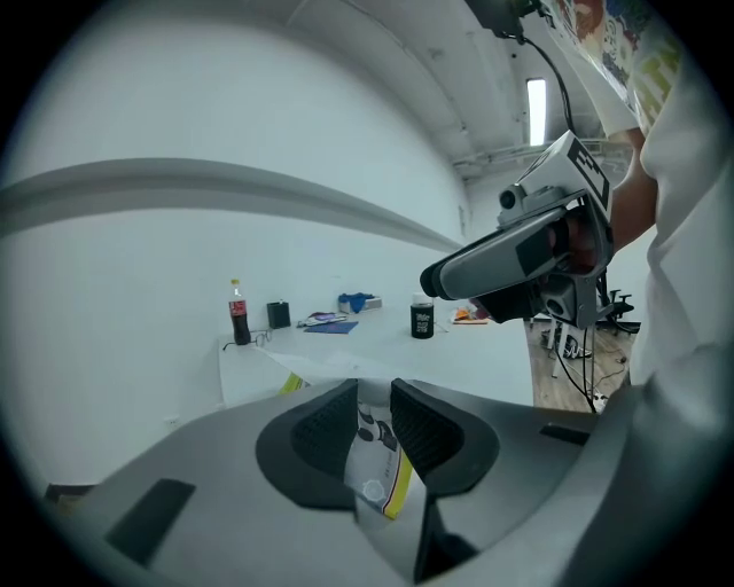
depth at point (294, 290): 92 centimetres
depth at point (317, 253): 101 centimetres
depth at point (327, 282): 107 centimetres
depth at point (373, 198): 112 centimetres
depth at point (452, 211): 235 centimetres
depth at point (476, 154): 215 centimetres
